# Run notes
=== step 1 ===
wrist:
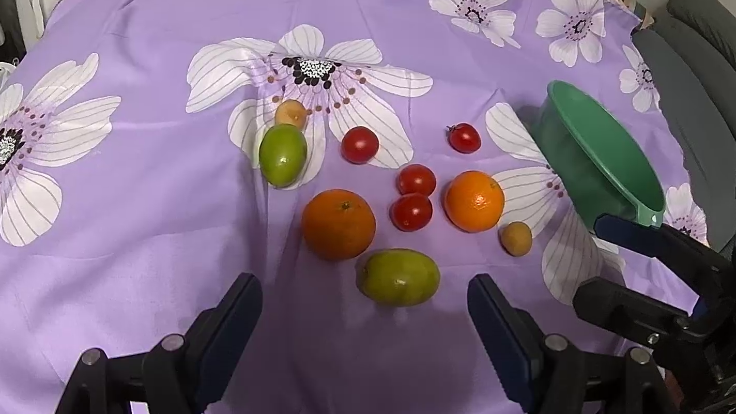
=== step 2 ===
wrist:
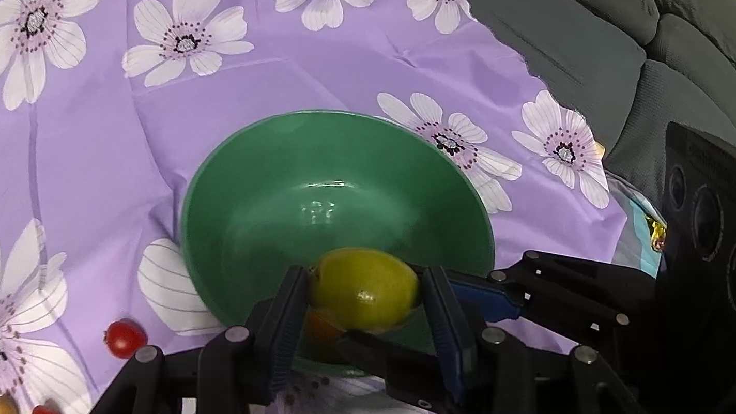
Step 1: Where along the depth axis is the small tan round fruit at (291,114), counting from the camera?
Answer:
Around 23.1 cm.
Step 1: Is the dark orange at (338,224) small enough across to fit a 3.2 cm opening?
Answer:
No.
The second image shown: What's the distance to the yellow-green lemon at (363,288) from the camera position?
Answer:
Around 10.7 cm.
